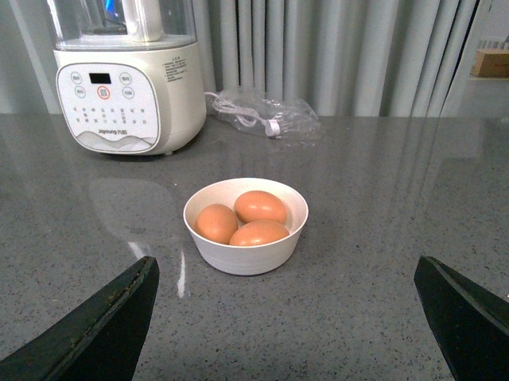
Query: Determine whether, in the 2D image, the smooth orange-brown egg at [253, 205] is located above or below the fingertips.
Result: Above
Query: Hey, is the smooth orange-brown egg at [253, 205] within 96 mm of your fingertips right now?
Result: No
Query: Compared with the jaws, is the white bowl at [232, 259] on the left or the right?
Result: left
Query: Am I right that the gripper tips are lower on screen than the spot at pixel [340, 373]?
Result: No
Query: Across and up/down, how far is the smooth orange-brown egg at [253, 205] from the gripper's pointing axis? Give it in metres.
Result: left by 0.011, down by 0.104
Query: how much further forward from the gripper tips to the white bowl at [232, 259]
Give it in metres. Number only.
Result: 0.129
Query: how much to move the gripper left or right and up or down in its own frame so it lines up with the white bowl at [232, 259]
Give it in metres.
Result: left by 0.028, down by 0.113
